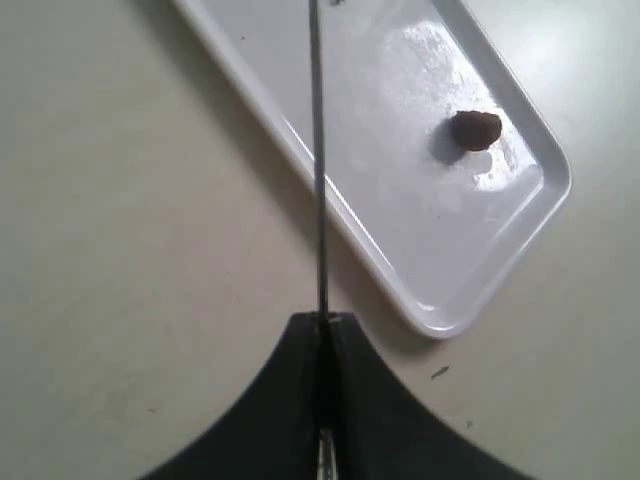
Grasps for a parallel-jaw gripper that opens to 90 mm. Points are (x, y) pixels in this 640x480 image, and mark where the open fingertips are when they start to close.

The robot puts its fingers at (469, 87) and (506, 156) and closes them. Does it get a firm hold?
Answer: No

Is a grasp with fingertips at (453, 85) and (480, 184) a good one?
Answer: Yes

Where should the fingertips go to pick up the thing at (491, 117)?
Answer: [[445, 98], [485, 170]]

